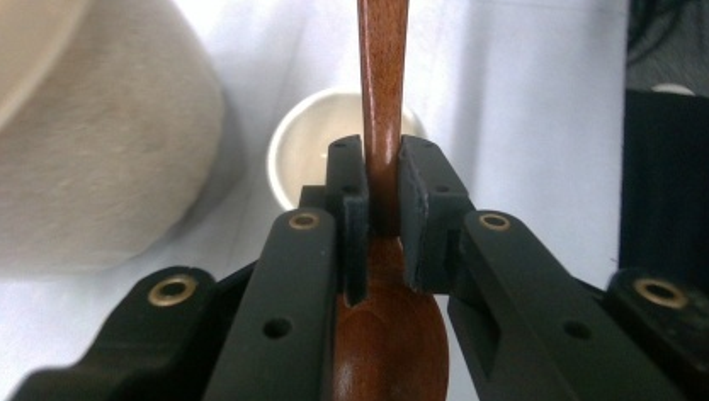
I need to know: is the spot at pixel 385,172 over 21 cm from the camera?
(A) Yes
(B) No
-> B
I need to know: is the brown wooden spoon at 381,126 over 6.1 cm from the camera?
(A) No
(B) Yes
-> B
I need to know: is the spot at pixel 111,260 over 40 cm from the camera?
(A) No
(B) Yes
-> A
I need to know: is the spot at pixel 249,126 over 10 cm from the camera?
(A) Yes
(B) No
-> A
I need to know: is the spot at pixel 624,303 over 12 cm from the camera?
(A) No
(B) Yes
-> A
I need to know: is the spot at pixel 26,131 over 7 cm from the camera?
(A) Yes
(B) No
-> A
